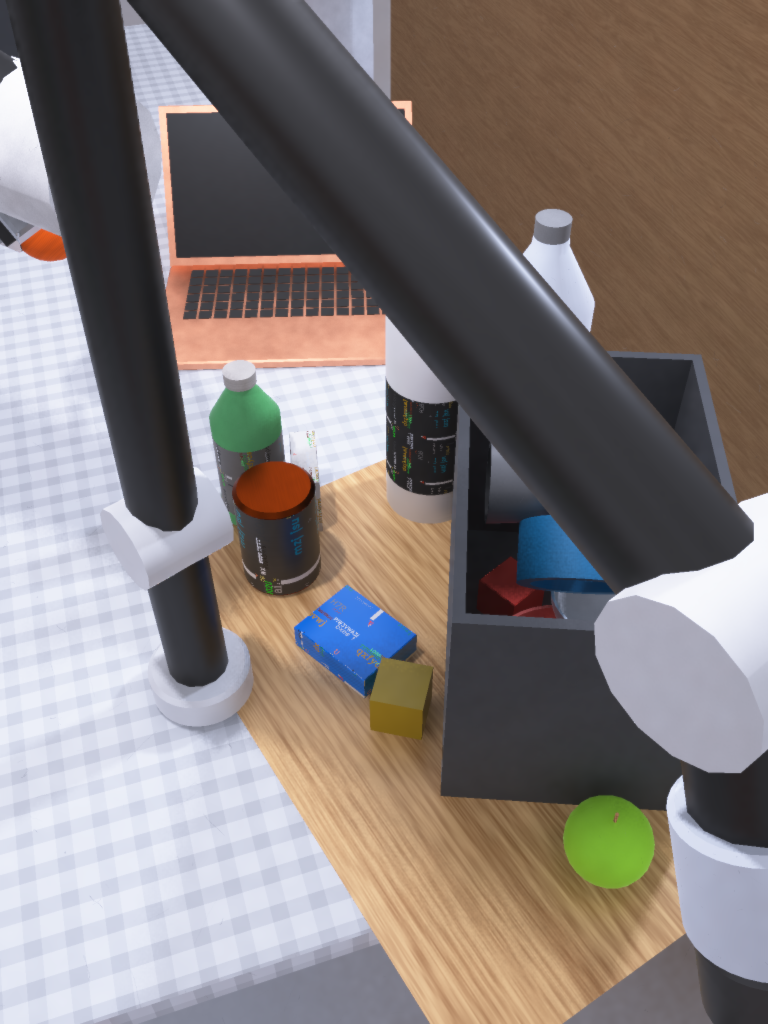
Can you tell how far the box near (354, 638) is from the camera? 34.5 in
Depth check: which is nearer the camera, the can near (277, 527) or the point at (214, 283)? The can near (277, 527)
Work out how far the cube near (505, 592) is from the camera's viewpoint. 34.9 in
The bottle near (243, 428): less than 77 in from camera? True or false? True
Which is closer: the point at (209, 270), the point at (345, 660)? The point at (345, 660)
